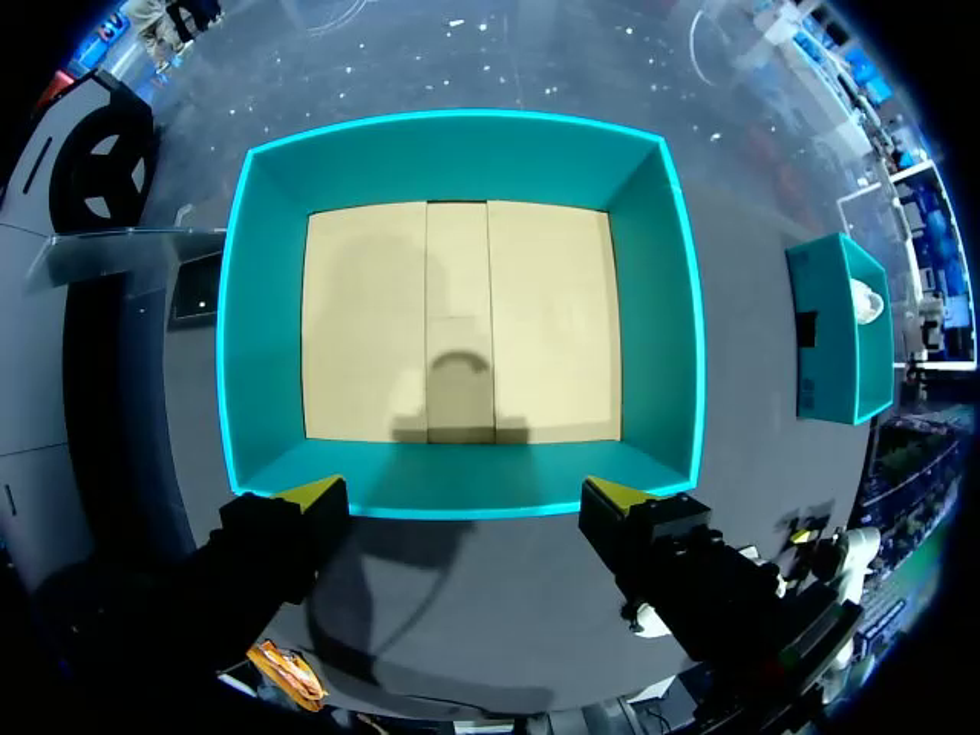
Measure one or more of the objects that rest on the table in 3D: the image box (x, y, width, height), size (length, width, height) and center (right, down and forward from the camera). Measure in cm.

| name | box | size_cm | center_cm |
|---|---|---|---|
| small teal bin | [217, 110, 487, 409] | [37.8, 30.3, 13.4] | [-3.0, -5.4, 26.1] |

